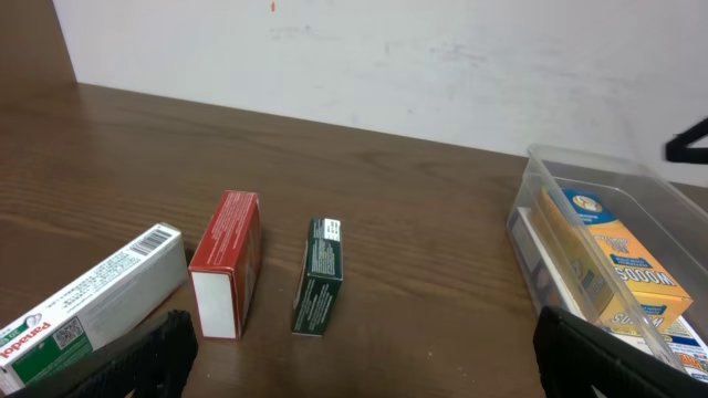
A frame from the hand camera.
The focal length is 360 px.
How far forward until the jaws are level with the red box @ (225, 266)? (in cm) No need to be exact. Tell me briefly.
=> 11cm in the pointing direction.
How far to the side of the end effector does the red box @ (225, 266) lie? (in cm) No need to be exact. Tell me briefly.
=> Maybe 8cm to the left.
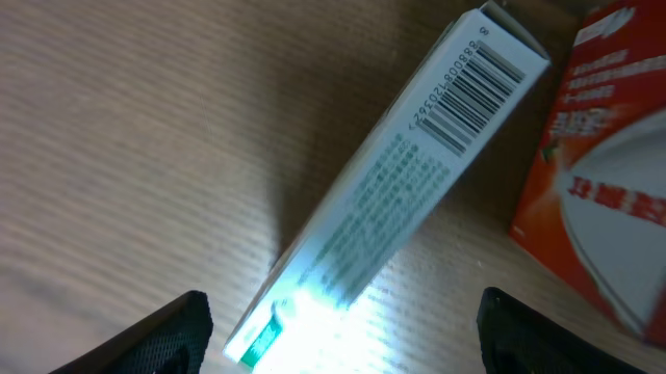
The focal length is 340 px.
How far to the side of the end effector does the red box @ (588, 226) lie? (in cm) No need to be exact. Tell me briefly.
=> Maybe 7cm to the right.
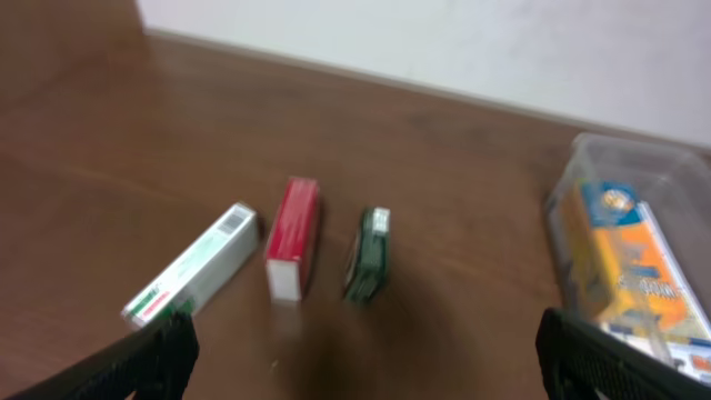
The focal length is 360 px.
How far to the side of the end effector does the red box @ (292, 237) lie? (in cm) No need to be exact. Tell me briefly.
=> Maybe 5cm to the left.
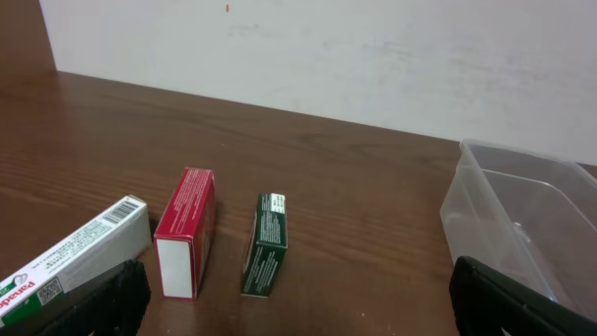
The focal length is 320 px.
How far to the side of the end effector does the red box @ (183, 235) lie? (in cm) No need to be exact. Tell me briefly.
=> Maybe 8cm to the left.
